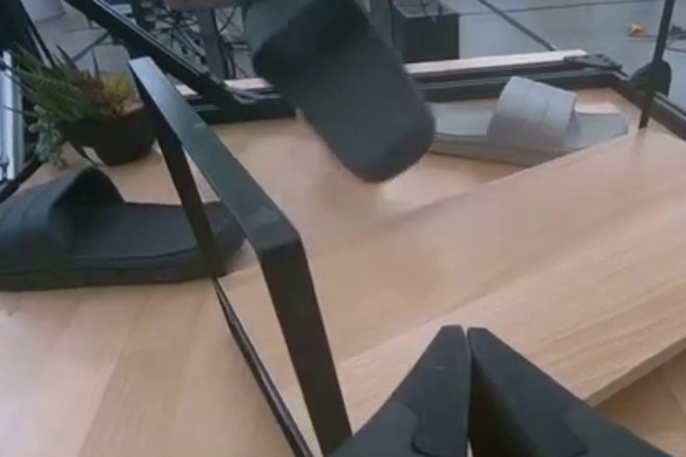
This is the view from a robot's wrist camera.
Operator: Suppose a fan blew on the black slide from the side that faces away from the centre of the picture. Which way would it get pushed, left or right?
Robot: right
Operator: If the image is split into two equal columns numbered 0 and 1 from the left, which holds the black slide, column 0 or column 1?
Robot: column 0
